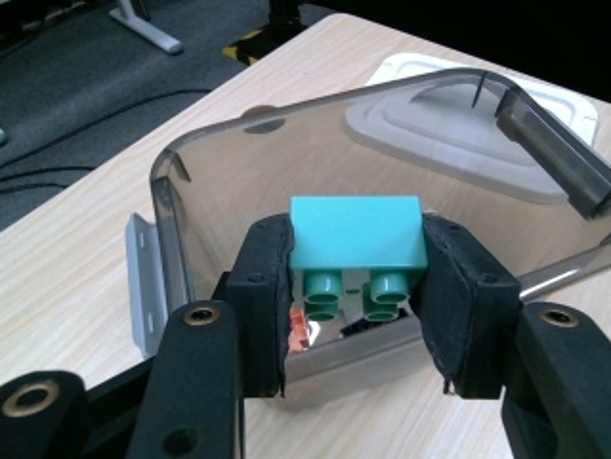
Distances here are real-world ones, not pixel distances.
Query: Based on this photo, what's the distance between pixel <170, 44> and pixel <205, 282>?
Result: Just about 175.6 centimetres.
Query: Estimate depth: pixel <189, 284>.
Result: It's 20.0 centimetres away.
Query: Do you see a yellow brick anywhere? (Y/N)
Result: N
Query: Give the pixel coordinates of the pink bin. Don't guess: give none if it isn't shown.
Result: none
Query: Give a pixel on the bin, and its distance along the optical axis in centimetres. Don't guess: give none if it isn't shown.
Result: <573, 180>, 23.5 centimetres
